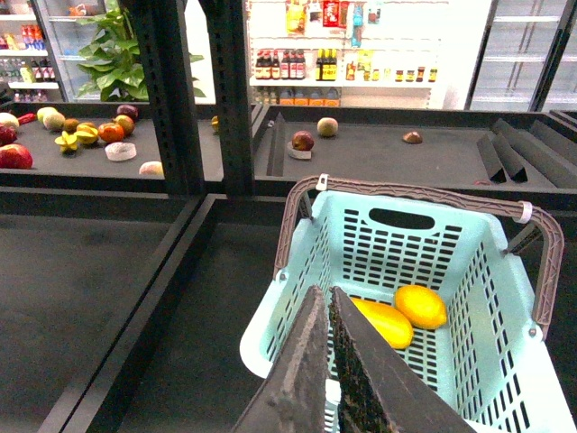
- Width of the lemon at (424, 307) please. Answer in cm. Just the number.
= 8.1
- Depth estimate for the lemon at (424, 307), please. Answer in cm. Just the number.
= 56.0
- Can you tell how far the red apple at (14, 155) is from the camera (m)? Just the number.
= 1.096
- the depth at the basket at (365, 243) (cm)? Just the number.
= 62.9
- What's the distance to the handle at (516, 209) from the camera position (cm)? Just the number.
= 35.2
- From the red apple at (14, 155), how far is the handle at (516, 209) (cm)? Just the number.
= 131.3
